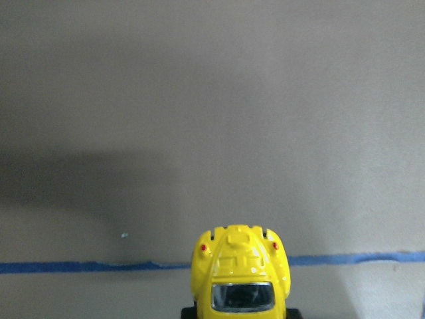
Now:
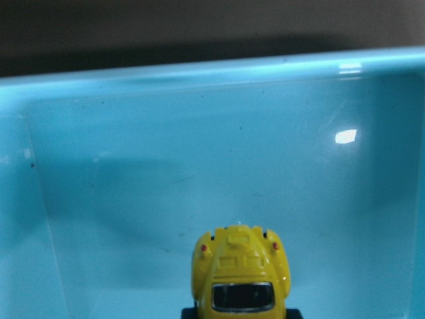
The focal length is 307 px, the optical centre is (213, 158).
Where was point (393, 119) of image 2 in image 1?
out of view
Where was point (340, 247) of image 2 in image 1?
out of view
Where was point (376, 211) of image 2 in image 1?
out of view
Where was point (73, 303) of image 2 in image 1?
out of view
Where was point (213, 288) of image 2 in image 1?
moved
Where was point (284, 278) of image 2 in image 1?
moved
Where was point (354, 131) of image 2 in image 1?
out of view
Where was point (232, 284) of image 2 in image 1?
moved
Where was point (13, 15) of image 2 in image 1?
out of view
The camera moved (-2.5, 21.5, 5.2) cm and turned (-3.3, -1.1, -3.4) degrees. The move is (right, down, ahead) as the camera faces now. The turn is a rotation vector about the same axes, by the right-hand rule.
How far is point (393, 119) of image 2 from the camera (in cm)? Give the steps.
Match in image 1: out of view, so can't triangulate
Estimated depth: about 23.6 cm
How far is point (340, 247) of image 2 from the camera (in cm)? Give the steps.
Match in image 1: out of view, so can't triangulate
Estimated depth: about 25.9 cm
